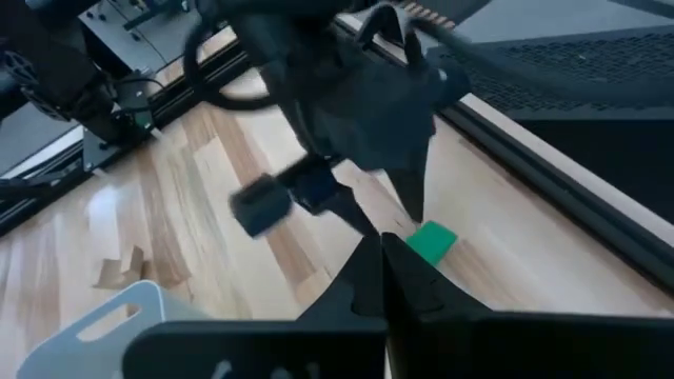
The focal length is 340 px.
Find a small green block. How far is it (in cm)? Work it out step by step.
Pixel: (432, 241)
Opposite edges: (418, 230), (445, 251)
Size in the image = √((445 − 418)² + (251 − 230)²) = 34 px
Real size ≈ 2.9 cm
Distance = focal length × real size / size in the image = 340 × 2.9 / 34 = 29.0 cm
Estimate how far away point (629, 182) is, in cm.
25.4
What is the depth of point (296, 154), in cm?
41.0
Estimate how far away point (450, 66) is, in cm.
22.6
